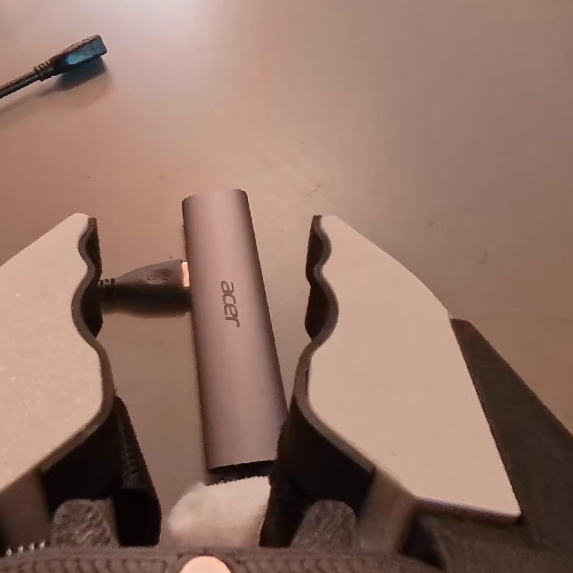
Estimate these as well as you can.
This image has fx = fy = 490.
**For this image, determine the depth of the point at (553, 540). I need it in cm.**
6.7 cm, roughly.

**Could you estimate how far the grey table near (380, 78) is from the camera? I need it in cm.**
26.7 cm.

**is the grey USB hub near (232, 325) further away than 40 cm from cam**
Nope.

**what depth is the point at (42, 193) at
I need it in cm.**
About 21.6 cm.

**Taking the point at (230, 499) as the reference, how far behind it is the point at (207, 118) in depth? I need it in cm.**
8.1 cm behind.

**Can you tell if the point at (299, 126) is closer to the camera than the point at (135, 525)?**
Nope.

